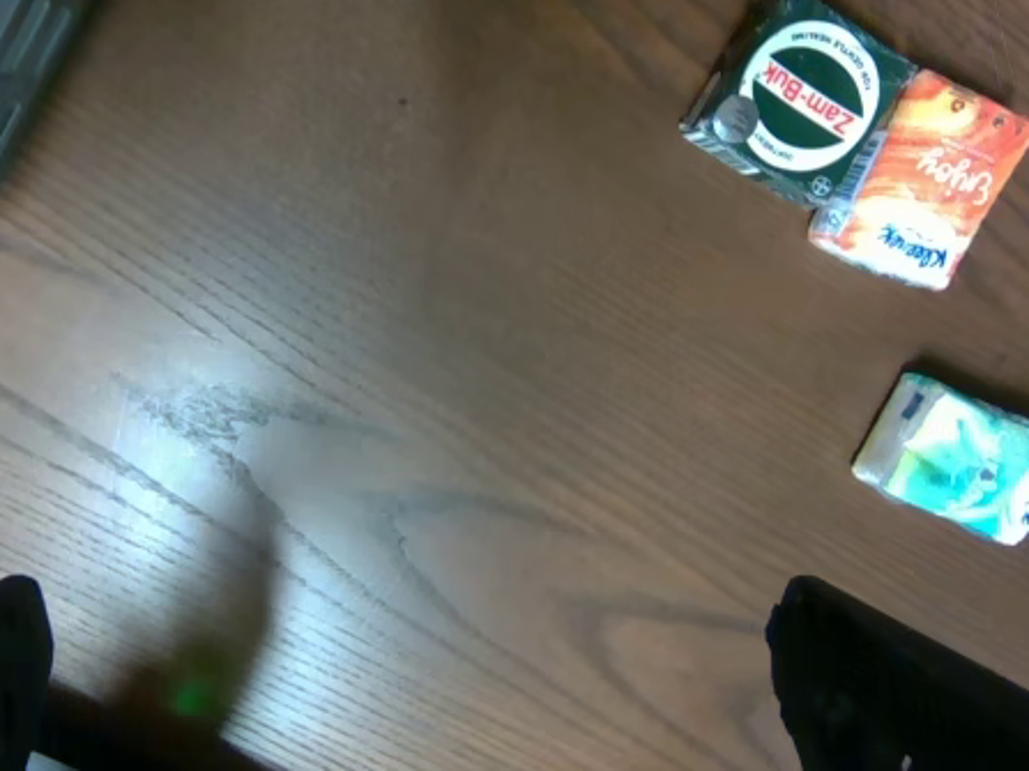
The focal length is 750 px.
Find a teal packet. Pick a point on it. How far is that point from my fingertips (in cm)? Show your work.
Where the fingertips would meet: at (396, 623), depth ≈ 9.5 cm
Teal packet: at (958, 459), depth ≈ 31.8 cm
Ahead = object depth − fingertip depth = 31.8 − 9.5 = 22.3 cm
Right of the fingertips ≈ 23.9 cm
Down from the fingertips ≈ 0.9 cm
Total distance = √(ahead² + right² + down²) = √(22.3² + 23.9² + 0.9²) = 32.7 cm
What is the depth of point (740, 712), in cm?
37.8
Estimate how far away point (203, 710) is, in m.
0.37
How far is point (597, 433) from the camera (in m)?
0.34
